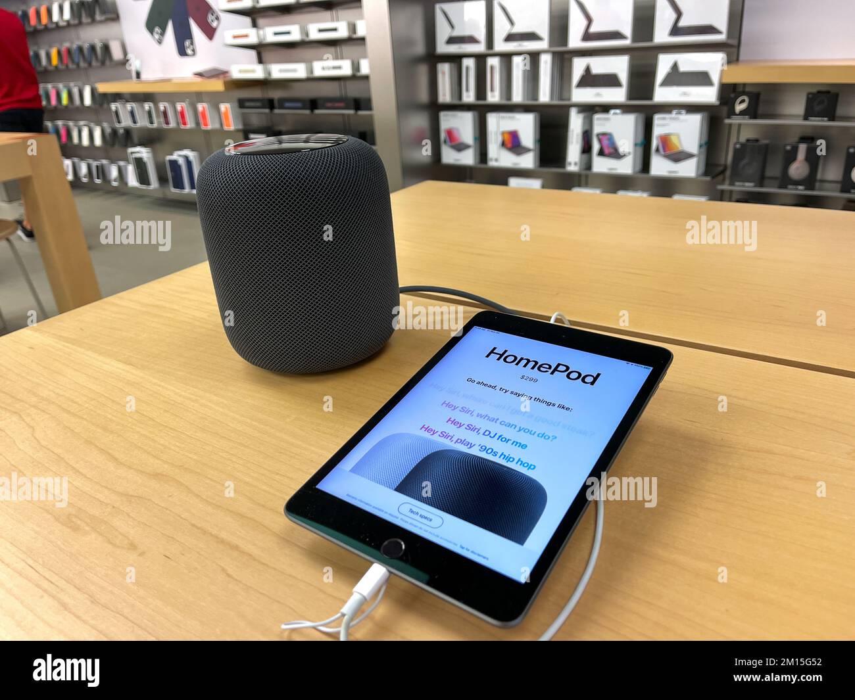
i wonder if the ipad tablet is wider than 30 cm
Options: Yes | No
No
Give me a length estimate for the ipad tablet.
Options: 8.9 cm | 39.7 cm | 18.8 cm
18.8 cm
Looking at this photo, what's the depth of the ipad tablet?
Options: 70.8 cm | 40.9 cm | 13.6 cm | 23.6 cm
40.9 cm
